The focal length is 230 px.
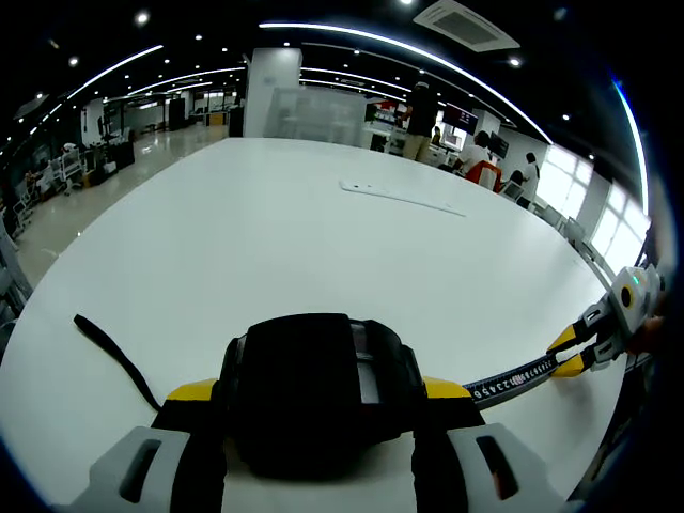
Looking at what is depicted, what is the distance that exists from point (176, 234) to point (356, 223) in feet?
0.764

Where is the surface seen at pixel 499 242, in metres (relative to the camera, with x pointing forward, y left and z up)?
(0.336, -0.312, 0.054)

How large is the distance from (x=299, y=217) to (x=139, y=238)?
224mm

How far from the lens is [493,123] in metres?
3.817

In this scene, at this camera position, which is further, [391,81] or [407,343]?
[391,81]

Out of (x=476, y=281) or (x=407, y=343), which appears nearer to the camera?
(x=407, y=343)

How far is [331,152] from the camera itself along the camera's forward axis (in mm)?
615

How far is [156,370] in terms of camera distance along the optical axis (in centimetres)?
11.5

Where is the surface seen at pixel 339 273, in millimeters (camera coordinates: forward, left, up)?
(216, -7, -2)

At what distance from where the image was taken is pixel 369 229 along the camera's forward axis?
287 millimetres

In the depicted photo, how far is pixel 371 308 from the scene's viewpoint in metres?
0.188

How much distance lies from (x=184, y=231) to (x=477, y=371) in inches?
13.58

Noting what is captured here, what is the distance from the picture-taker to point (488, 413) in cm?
11.8

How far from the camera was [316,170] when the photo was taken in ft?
1.478

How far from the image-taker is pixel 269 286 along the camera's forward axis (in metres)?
0.192

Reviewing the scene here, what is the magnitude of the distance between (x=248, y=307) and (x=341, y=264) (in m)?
0.100

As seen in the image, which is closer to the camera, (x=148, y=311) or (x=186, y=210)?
(x=148, y=311)

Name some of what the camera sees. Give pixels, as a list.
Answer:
- black tape measure [314,391]
